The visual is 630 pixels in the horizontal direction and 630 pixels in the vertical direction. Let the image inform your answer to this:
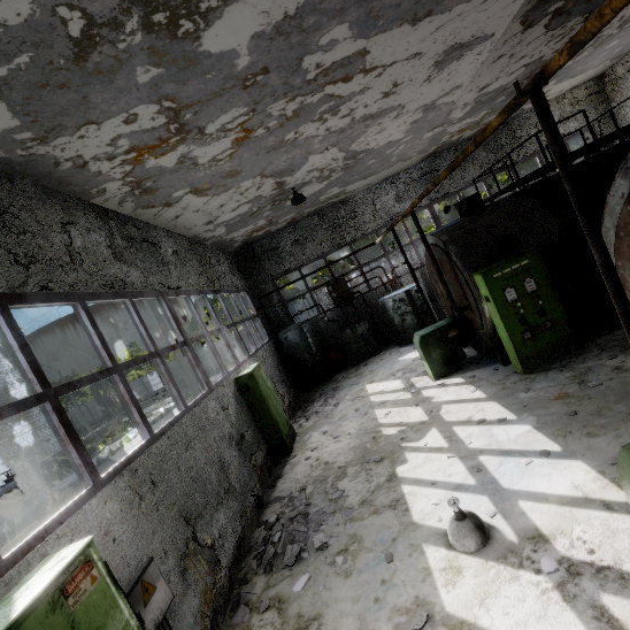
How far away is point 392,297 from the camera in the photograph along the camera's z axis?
595 inches

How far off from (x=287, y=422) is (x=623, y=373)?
26.7 ft

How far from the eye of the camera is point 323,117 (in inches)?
312

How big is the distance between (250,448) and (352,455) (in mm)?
2442

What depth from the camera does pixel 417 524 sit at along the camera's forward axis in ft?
16.9

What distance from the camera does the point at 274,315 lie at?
1723 centimetres

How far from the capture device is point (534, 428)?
236 inches

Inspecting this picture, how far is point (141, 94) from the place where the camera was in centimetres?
495

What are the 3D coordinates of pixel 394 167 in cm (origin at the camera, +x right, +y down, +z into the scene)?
(334, -609, 1515)

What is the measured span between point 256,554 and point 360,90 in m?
8.92

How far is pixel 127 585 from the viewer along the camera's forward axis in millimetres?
4013

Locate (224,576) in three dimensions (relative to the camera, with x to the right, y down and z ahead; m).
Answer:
(-1.37, 4.00, 5.64)

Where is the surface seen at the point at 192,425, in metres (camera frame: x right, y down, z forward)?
(-2.21, 2.03, 6.78)

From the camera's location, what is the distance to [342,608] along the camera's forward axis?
4423mm

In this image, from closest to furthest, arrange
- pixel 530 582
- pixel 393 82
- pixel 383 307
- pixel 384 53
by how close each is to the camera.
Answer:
pixel 530 582 < pixel 384 53 < pixel 393 82 < pixel 383 307

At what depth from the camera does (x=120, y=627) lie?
3.20 meters

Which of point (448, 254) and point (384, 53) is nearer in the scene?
point (384, 53)

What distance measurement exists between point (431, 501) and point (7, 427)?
35.1 meters

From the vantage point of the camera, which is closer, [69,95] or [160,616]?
[160,616]

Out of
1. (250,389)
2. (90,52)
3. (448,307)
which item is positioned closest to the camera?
(90,52)

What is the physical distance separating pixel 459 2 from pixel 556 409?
7041 mm

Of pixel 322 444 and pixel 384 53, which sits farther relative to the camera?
pixel 322 444

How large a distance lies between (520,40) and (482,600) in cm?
1108
